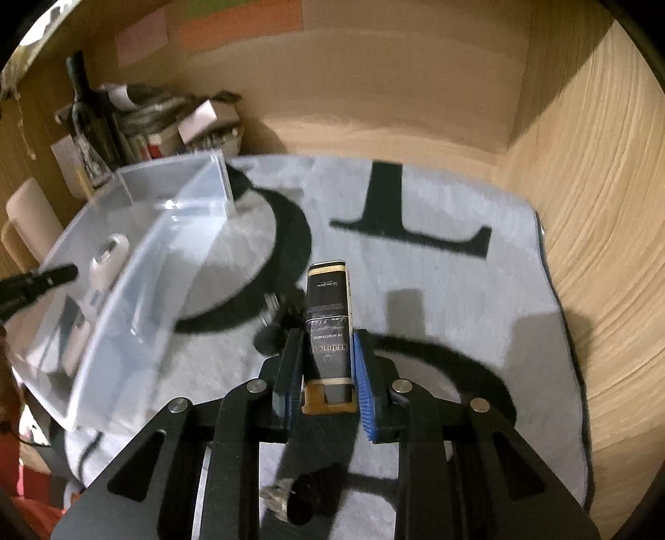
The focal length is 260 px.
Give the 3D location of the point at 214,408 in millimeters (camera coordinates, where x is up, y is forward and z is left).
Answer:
(-43, 69, 36)

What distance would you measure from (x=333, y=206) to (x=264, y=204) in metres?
0.078

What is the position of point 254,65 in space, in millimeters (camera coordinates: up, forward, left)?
(317, 276, 107)

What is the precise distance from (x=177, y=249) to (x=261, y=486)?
0.757 feet

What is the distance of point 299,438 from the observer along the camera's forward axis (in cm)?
13.3

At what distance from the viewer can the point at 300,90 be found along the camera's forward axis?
305mm

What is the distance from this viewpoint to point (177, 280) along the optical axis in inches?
8.33

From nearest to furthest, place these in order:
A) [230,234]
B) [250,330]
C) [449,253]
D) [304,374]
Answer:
[304,374] → [250,330] → [449,253] → [230,234]

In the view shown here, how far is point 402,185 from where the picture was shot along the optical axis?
0.290 meters

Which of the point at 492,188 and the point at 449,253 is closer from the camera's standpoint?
the point at 449,253

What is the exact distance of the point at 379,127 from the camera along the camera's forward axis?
331 mm

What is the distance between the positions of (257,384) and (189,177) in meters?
0.246

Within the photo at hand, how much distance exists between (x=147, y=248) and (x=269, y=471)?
0.161m

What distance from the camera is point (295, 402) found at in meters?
0.076

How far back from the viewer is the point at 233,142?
322mm

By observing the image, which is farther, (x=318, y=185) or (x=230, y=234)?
(x=318, y=185)

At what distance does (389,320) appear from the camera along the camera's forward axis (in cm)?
18.5

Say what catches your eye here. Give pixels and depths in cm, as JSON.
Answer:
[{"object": "mat", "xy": [416, 200], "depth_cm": 27.5}, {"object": "bin", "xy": [137, 266], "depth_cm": 13.1}]
